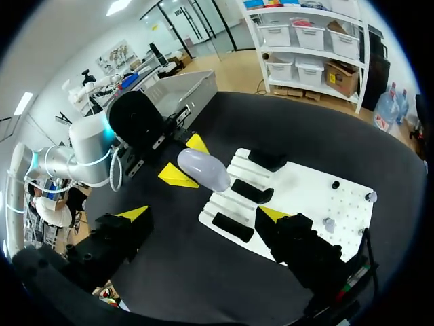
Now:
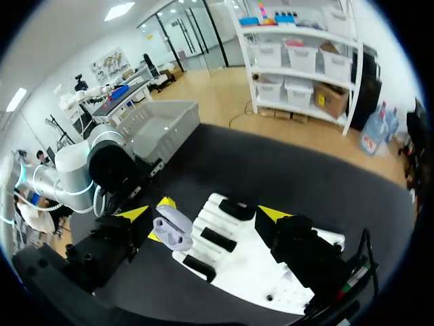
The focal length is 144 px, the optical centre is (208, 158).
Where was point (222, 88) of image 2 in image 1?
[233, 71]
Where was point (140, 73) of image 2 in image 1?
[147, 63]
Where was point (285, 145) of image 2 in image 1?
[305, 104]
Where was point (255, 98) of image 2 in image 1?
[267, 78]
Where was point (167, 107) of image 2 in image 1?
[183, 80]
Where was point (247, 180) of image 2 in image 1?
[273, 135]
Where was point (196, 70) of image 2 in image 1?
[205, 56]
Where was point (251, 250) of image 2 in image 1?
[286, 202]
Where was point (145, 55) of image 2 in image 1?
[151, 44]
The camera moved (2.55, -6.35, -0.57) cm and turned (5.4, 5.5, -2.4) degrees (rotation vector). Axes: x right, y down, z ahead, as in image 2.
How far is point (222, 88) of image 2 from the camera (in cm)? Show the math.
In image 1: (233, 71)
Lens distortion: too large to triangulate
Estimated depth ~ 226.6 cm
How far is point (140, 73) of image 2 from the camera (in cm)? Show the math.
In image 1: (147, 63)
Lens distortion: too large to triangulate
Estimated depth ~ 309.5 cm
